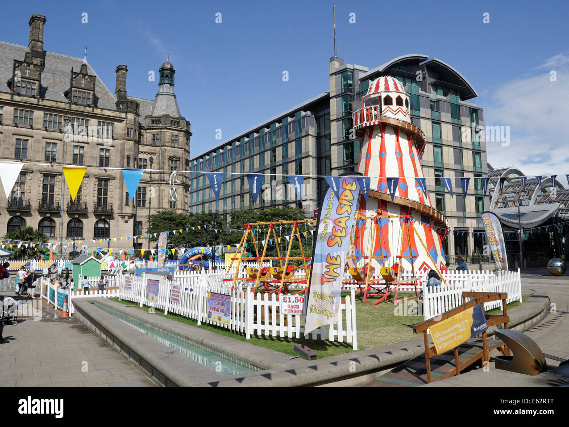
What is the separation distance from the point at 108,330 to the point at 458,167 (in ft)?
166

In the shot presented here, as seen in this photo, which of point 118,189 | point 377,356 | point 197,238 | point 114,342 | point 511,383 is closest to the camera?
point 511,383

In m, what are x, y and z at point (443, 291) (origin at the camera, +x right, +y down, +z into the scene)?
(4.54, 2.23, 10.91)

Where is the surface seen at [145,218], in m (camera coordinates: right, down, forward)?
(-21.49, 0.80, 59.56)

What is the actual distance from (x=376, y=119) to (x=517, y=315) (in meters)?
15.5

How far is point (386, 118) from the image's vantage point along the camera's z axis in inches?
909

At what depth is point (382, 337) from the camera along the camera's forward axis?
361 inches

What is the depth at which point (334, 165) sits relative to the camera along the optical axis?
5107cm

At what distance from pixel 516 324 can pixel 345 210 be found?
5797 mm

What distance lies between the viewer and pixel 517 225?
5221cm

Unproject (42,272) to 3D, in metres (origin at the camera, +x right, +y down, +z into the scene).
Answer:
(-20.63, 5.03, 32.77)

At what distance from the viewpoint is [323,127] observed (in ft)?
184

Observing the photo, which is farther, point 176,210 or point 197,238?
point 176,210

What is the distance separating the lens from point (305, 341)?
862 centimetres

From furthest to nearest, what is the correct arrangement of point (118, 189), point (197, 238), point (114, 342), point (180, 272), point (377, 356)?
point (118, 189)
point (197, 238)
point (180, 272)
point (114, 342)
point (377, 356)

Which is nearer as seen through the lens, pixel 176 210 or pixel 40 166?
pixel 40 166

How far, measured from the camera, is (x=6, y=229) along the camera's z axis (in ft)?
153

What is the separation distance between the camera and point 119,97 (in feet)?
193

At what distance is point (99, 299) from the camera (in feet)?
59.8

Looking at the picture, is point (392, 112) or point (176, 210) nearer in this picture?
point (392, 112)

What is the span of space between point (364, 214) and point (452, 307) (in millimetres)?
10422

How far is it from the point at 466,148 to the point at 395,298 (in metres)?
44.1

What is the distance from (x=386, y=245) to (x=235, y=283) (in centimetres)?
1027
